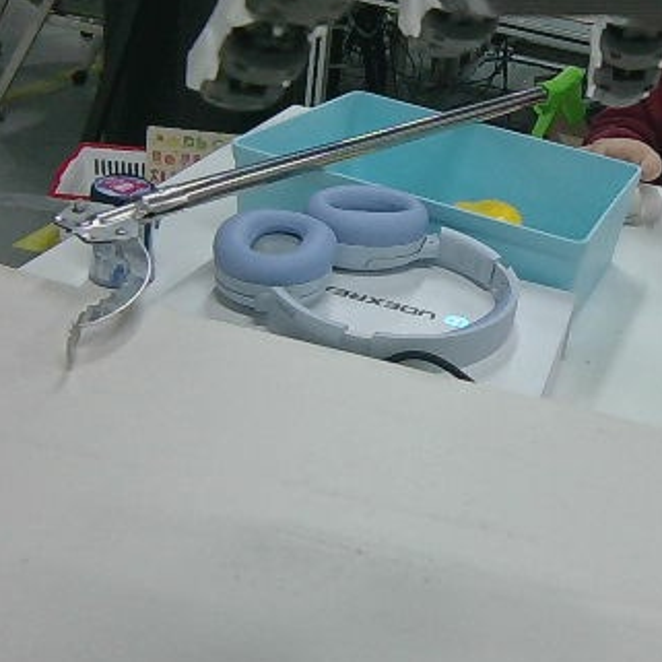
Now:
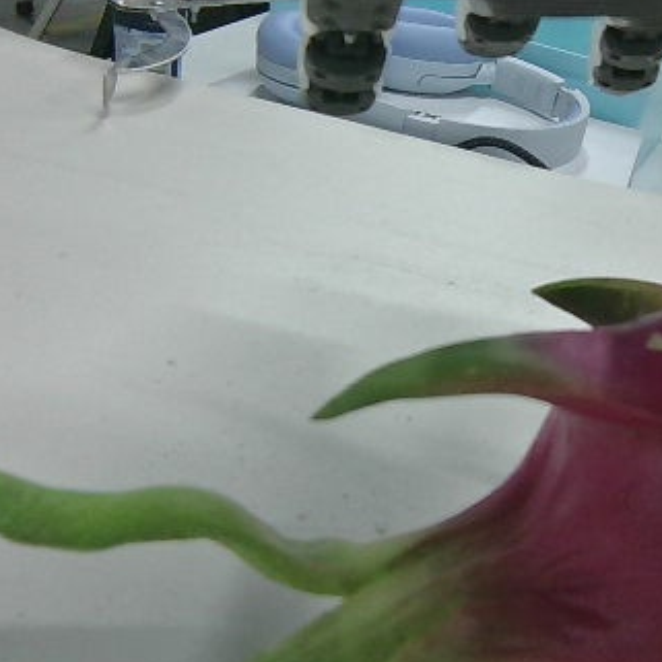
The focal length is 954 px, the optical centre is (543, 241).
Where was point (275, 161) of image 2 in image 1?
[218, 409]
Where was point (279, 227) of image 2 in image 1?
[214, 499]
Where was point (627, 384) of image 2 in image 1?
out of view
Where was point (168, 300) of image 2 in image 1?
[110, 606]
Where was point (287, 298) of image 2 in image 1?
[213, 589]
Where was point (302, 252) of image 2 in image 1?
[231, 528]
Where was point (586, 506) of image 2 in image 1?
out of view
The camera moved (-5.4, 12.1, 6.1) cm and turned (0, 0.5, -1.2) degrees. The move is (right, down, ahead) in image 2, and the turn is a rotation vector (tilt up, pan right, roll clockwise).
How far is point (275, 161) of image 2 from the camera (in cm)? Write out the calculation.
Same point in image 1: (218, 409)
Lens distortion: small
With the camera's turn undone = (218, 409) rotated by (0, -0.5, 1.2) degrees = (205, 403)
Parallax in y = 403 - 161 = 242 px
Pixels from centre = 403 - 241 = 162 px
Depth = (focal length * move down - pixels from centre * move ahead) / parallax = (954 * 12.1 - 162 * 6.1) / 242 = (11543.4 - 988.2) / 242 = 10555.2 / 242 = 43.6 cm
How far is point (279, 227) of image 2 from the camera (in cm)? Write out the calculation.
Same point in image 1: (214, 499)
Lens distortion: small
With the camera's turn undone = (214, 499) rotated by (0, -0.5, 1.2) degrees = (199, 493)
Parallax in y = 493 - 227 = 266 px
Pixels from centre = 493 - 241 = 252 px
Depth = (focal length * move down - pixels from centre * move ahead) / parallax = (954 * 12.1 - 252 * 6.1) / 266 = (11543.4 - 1537.2) / 266 = 10006.2 / 266 = 37.6 cm
